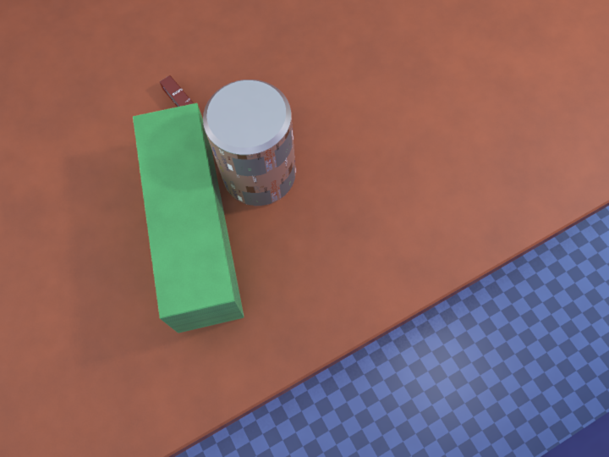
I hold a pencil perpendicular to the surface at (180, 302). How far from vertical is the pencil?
0 degrees
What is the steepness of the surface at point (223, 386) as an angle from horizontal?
0 degrees
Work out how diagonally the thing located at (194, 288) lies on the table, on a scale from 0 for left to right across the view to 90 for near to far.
77 degrees
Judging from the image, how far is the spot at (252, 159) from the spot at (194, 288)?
0.116 m
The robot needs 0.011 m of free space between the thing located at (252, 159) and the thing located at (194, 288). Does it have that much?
nope
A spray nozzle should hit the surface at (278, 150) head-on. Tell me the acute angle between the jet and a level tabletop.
0 degrees
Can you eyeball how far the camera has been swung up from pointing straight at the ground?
22 degrees
